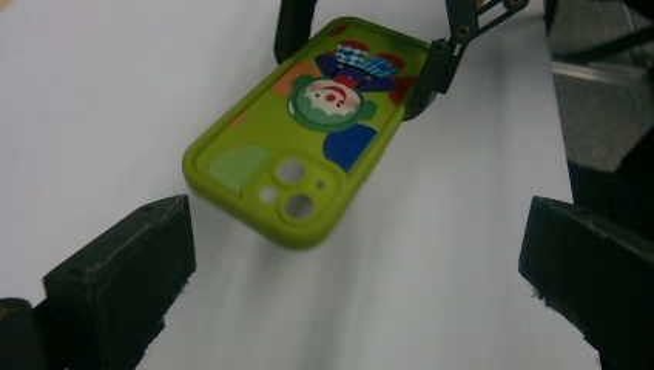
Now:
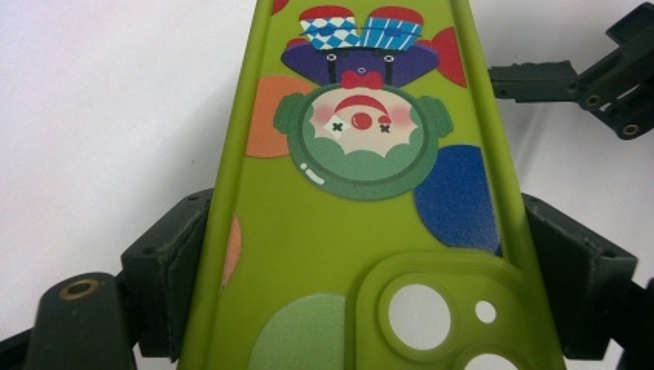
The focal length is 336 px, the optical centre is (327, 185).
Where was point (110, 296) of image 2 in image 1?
on the gripper
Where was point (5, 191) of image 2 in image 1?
out of view
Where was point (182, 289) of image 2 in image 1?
on the gripper
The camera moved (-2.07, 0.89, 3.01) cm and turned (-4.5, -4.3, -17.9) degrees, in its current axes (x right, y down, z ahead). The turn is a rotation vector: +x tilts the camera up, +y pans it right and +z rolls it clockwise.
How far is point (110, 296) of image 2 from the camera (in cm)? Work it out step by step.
Match in image 1: it moves with the camera, so can't triangulate
Depth by eye ≈ 5.3 cm
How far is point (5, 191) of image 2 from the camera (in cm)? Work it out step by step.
Match in image 1: out of view, so can't triangulate
Depth by eye ≈ 16.7 cm
